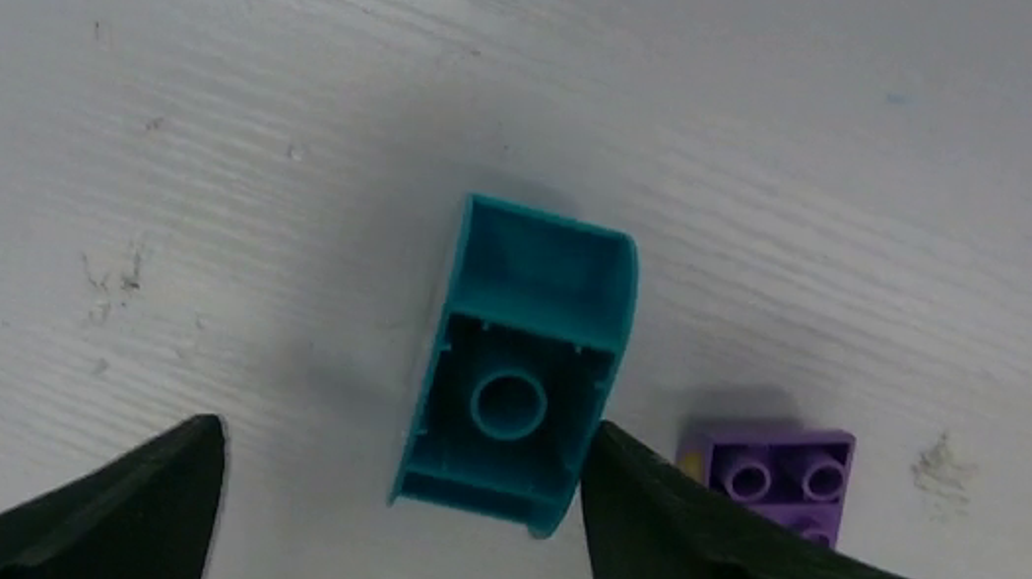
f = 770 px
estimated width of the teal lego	31 millimetres.
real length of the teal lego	57 millimetres.
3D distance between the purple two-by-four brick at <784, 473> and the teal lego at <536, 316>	74 millimetres.
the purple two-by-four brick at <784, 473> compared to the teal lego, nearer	The teal lego.
